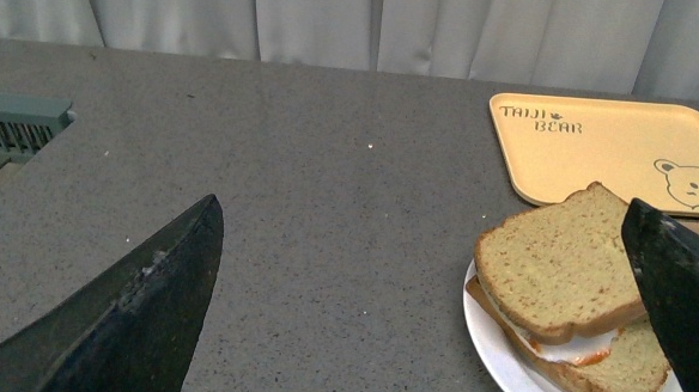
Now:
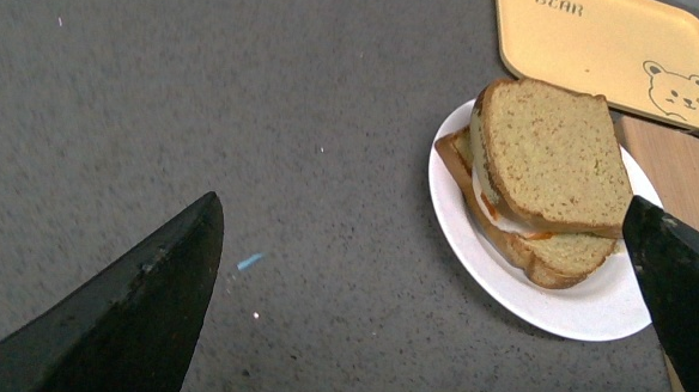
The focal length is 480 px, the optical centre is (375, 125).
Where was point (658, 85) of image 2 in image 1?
[675, 181]
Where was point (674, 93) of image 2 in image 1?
[694, 185]
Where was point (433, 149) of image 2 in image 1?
[465, 293]
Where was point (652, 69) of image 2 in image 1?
[665, 167]
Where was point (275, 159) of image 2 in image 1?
[324, 330]
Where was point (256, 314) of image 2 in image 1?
out of view
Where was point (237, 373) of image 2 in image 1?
out of view
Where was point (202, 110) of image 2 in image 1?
[253, 296]
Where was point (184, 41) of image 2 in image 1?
[231, 235]
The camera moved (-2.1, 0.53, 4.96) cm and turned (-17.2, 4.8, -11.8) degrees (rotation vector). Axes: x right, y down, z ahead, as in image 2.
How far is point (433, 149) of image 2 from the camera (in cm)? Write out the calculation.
Match in image 1: (465, 293)
Lens distortion: small
Corrected for the turn = (465, 293) rotated by (17.2, -4.8, 11.8) degrees = (400, 152)
Parallax in x = 400 - 433 = -33 px
Pixels from centre = 400 - 375 = 25 px
Depth = (focal length * move right - pixels from centre * move ahead) / parallax = (480 * (-2.1) - 25 * 4.96) / (-33) = (-1008 - 124) / (-33) = -1132 / (-33) = 34.3 cm
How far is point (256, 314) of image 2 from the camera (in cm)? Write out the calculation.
Match in image 1: out of view, so can't triangulate
Estimated depth: about 27.9 cm
